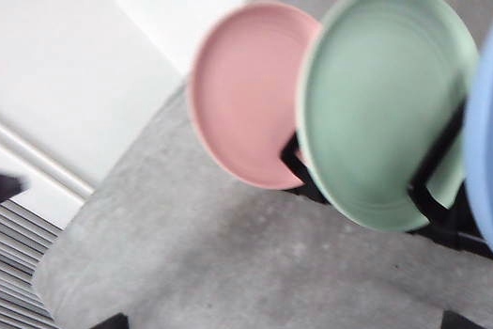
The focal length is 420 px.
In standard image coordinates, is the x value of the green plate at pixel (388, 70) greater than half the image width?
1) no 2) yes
2) yes
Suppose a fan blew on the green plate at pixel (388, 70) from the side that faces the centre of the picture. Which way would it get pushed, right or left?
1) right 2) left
1) right
